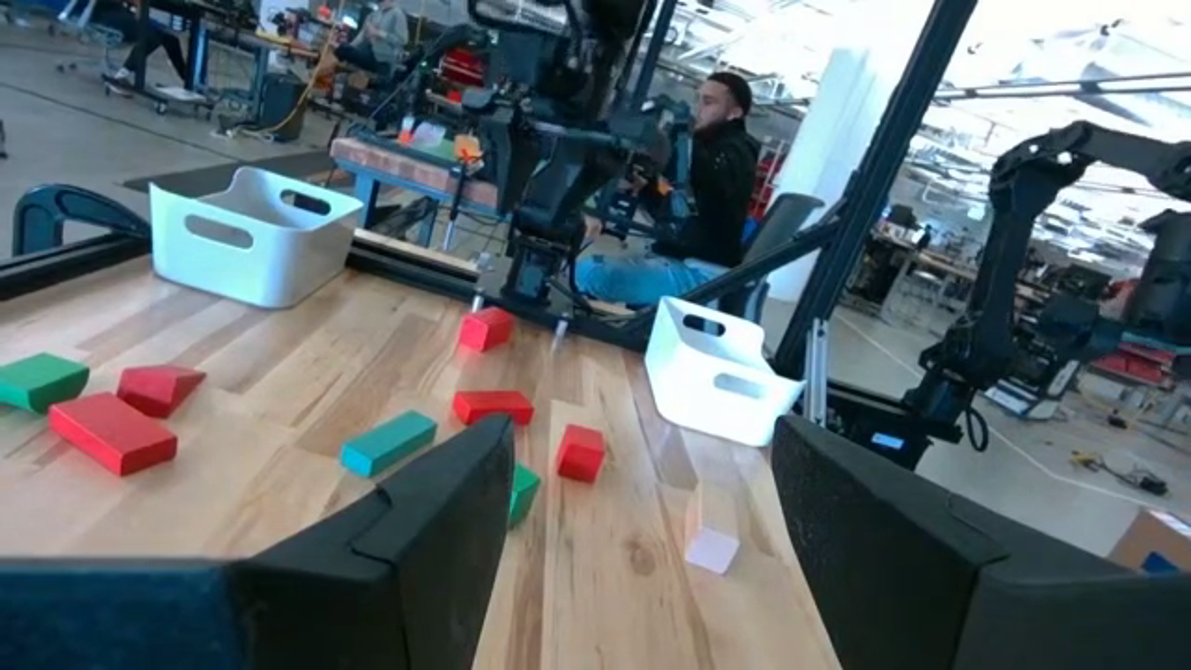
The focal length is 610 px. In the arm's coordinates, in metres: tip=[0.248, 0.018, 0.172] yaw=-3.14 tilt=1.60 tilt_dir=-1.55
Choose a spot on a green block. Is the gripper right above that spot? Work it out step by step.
Green block: at (43, 380)
Going straight down, the gripper lands: below the picture
Error right in the picture ≈ -0.289 m
Error up in the picture ≈ 0.213 m
Picture right, in the arm's axes = (cos(yaw), sin(yaw)) = (cos(-3.14), sin(-3.14)) = (-1.000, -0.002)
Picture up, in the arm's axes = (-sin(yaw), cos(yaw)) = (0.002, -1.000)
Move = error right · picture right + error up · picture up = -0.289 · (-1.000, -0.002) + 0.213 · (0.002, -1.000) = (0.289, -0.212) m
Goal = tip + move = (0.248, 0.018) + (0.289, -0.212) = (0.537, -0.194) m
Distance to move = √(0.289² + (-0.212)²) = 0.358 m
Lined up (within 0.02 m)? 0.358 ≥ 0.02, so no
